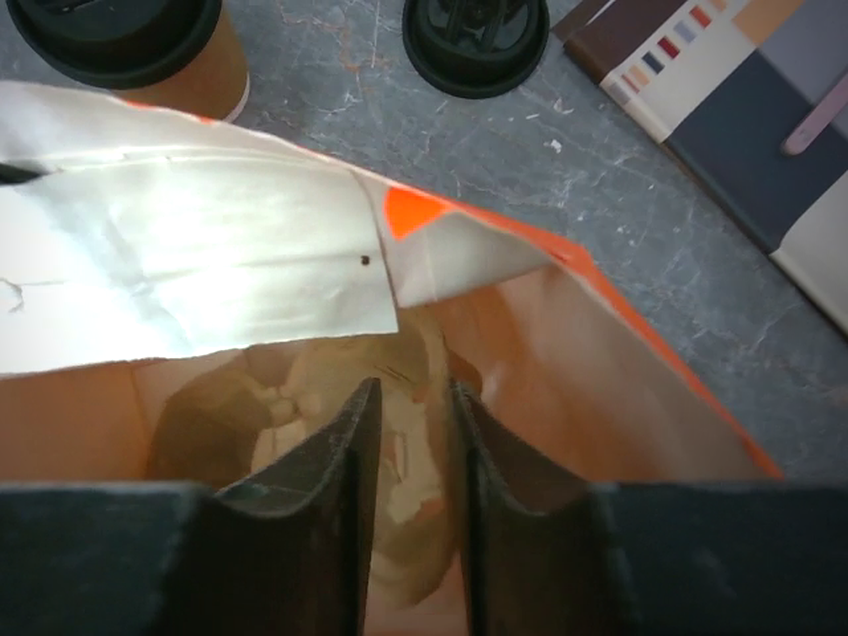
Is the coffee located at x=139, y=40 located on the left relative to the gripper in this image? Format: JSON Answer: {"answer": true}
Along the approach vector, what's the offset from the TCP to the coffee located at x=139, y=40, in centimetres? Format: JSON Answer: {"answer_cm": 14.7}
